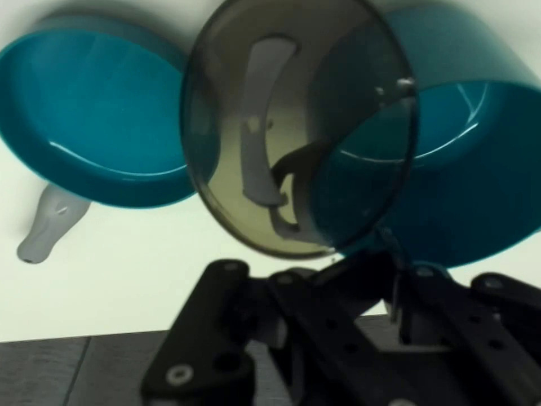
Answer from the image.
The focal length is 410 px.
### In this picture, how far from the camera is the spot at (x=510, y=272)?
About 36.3 centimetres

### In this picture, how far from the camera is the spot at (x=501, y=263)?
About 35.3 centimetres

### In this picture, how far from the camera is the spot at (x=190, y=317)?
About 10.5 centimetres

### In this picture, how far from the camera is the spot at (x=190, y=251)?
About 33.9 centimetres

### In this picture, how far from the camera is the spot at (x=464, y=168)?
About 23.2 centimetres

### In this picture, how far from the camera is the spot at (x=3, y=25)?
About 20.5 centimetres

